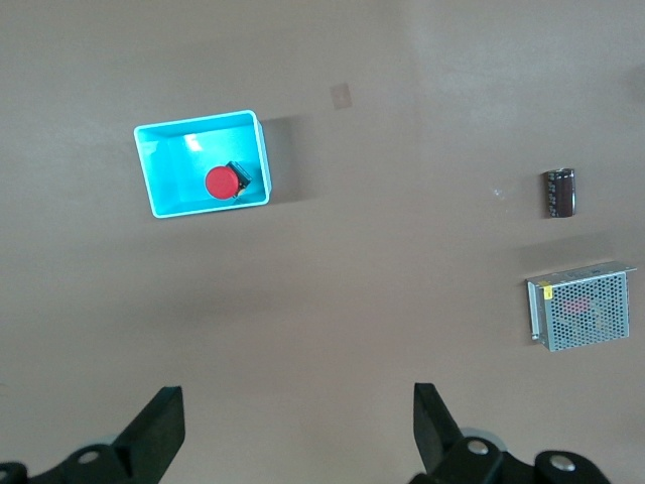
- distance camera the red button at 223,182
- 45.2 centimeters
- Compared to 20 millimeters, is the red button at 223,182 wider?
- yes
